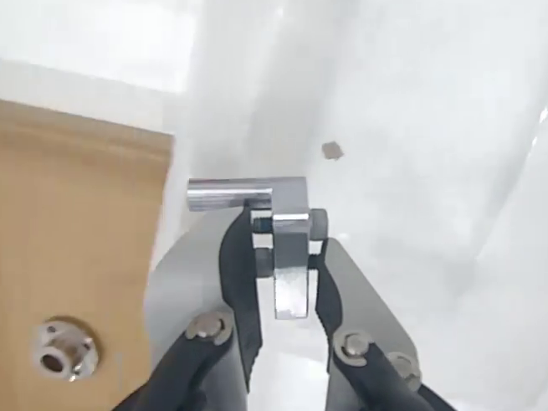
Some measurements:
1. Let's figure out how wide the metal flange is. Measure in metres.
approx. 0.053 m
2. What's the range from the camera to the metal flange in metres?
approx. 0.315 m
